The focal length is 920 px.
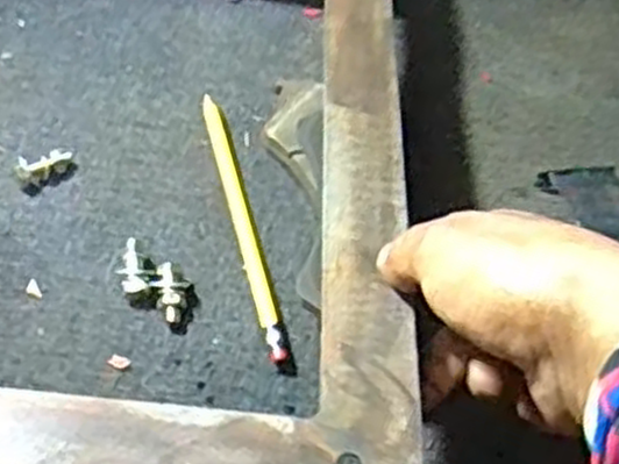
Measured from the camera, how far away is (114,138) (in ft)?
1.611

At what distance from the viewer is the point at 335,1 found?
0.500 m

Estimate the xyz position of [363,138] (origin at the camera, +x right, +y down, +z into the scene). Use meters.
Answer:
(0.025, -0.043, 0.431)

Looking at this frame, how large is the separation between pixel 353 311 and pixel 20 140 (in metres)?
0.224

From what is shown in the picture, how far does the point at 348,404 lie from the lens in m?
0.339

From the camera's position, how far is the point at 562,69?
0.592 meters

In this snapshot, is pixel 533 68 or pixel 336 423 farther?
pixel 533 68

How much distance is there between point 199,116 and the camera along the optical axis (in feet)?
1.655

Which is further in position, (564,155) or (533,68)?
(533,68)

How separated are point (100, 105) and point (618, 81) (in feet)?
1.041

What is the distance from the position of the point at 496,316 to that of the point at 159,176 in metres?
0.238

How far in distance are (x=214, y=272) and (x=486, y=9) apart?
30.5cm

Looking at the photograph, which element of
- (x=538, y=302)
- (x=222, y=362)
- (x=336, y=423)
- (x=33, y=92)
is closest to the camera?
(x=538, y=302)

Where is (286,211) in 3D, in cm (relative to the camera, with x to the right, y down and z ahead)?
(-1.2, -1.1, 47.4)

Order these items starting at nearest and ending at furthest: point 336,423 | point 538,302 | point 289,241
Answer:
point 538,302 < point 336,423 < point 289,241

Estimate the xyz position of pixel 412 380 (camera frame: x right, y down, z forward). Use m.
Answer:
(0.038, 0.055, 0.348)

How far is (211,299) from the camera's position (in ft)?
1.431

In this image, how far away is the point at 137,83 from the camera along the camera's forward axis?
52.3cm

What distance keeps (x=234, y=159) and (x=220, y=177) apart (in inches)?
0.59

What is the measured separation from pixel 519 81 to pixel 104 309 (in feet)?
0.982

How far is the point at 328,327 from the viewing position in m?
0.359

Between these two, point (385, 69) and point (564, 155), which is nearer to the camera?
point (385, 69)

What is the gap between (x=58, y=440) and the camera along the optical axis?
315 millimetres
